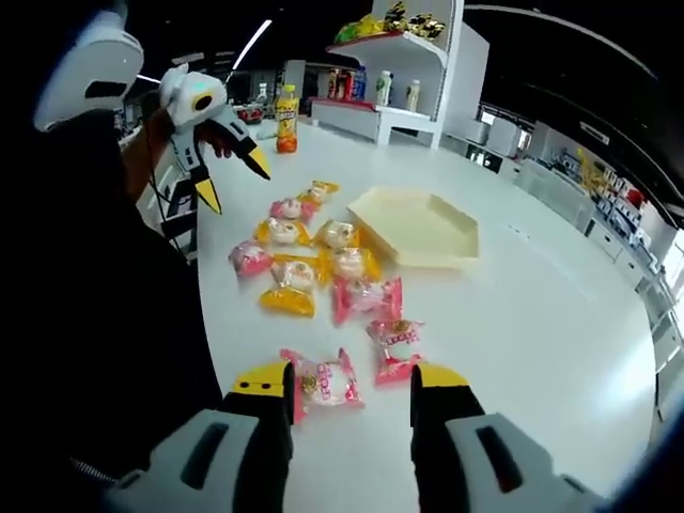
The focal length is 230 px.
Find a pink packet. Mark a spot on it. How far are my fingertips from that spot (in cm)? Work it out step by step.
Where the fingertips would meet: pixel (371, 349), depth ≈ 12.8 cm
Pink packet: pixel (355, 296), depth ≈ 21.0 cm
Forward = object depth − fingertip depth = 21.0 − 12.8 = 8.2 cm
Right of the fingertips ≈ -0.9 cm
Down from the fingertips ≈ -1.9 cm
Straight-line distance = √(forward² + right² + down²) = √(8.2² + (-0.9)² + (-1.9)²) = 8.5 cm
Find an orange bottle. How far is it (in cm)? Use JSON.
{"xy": [289, 102], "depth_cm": 50.7}
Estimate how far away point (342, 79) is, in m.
1.029
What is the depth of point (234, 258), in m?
0.240
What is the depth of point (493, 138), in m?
1.788
